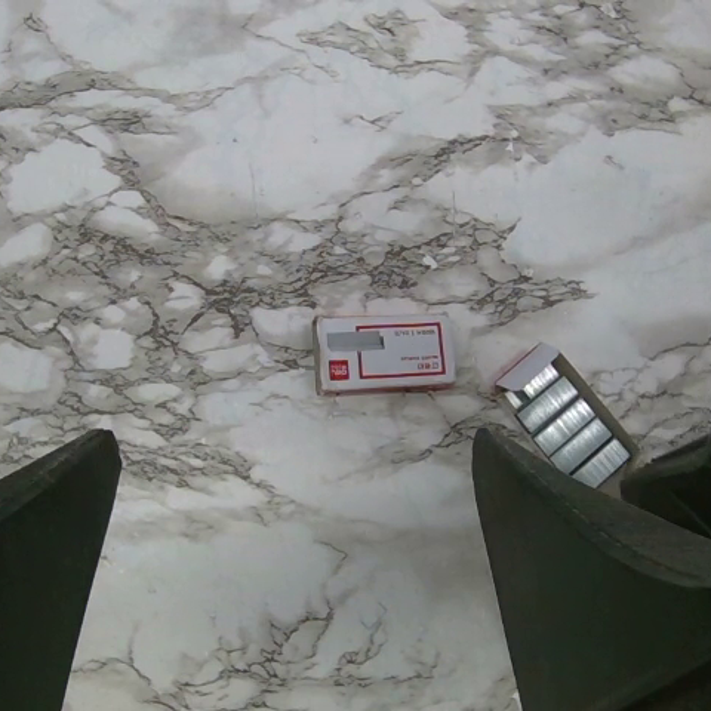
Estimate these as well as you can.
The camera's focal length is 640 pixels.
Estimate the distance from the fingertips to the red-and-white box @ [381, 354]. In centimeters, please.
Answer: That's about 17.3 cm.
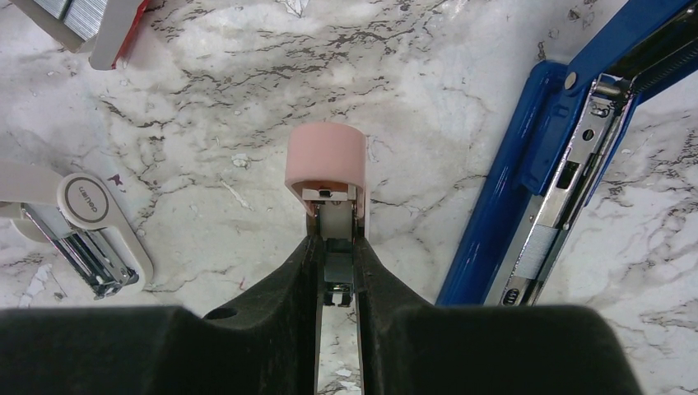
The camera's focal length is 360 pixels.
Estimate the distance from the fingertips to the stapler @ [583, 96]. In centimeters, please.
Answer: That's about 10.3 cm.
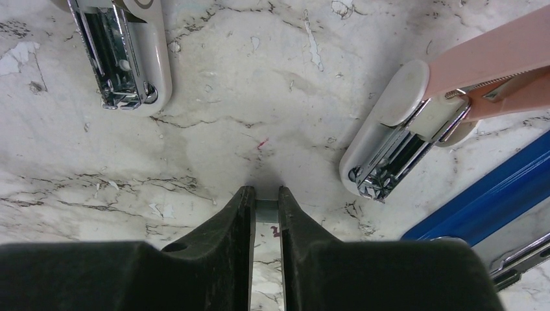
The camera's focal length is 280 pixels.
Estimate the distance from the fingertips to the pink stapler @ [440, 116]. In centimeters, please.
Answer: That's about 8.7 cm.
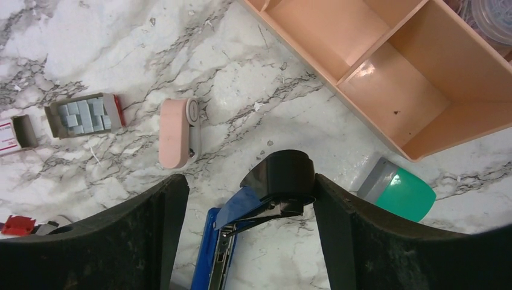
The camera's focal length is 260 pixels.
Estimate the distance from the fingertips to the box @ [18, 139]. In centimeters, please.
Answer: That's about 29.4 cm.
